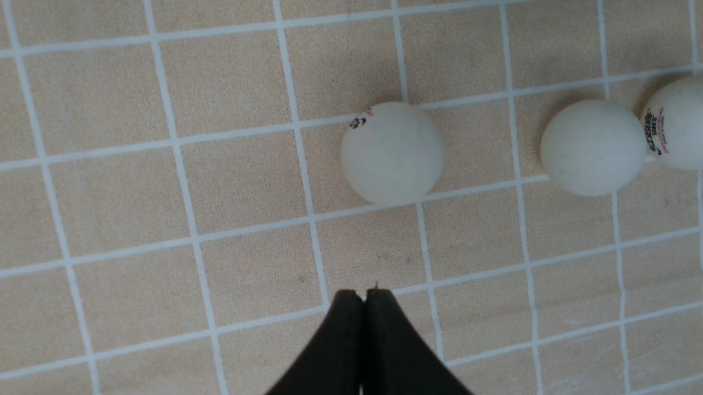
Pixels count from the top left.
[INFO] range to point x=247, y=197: 20.0cm.
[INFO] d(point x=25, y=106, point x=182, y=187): 6.1cm.
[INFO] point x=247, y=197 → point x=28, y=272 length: 8.5cm.
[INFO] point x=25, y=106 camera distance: 18.0cm.
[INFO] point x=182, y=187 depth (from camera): 19.4cm.
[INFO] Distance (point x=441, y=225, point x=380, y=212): 2.8cm.
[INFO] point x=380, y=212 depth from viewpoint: 21.2cm.
